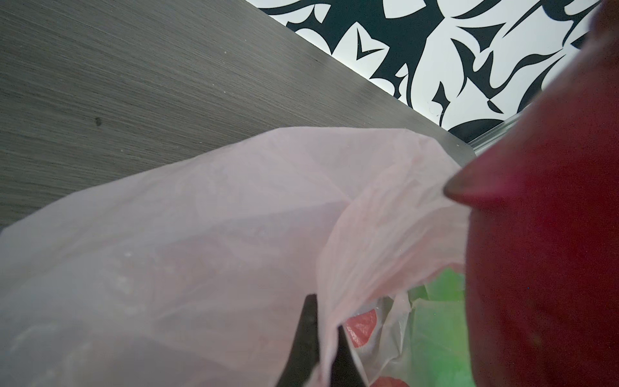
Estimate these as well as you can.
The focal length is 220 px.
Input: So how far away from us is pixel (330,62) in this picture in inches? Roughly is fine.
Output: 19 in
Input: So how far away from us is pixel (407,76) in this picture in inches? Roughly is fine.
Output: 23 in
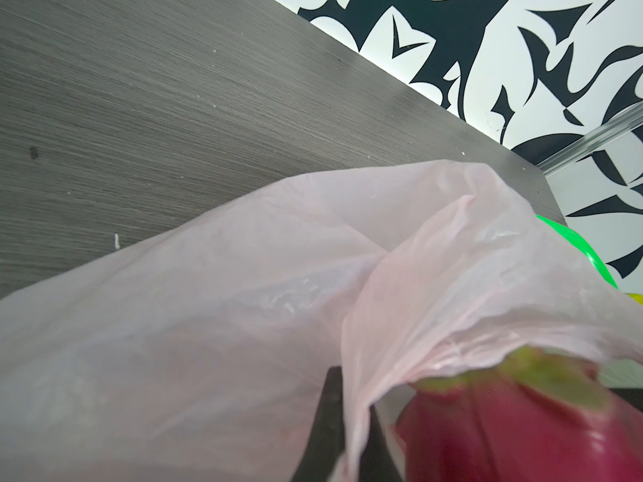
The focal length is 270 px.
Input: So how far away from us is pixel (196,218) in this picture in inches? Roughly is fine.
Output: 8 in
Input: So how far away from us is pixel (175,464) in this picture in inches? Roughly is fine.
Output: 6 in
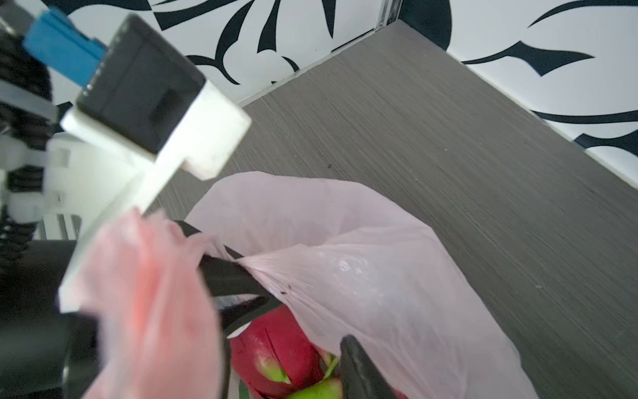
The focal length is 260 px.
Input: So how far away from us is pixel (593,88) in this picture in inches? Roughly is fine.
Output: 17 in
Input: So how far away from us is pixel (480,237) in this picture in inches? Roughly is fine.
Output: 15 in
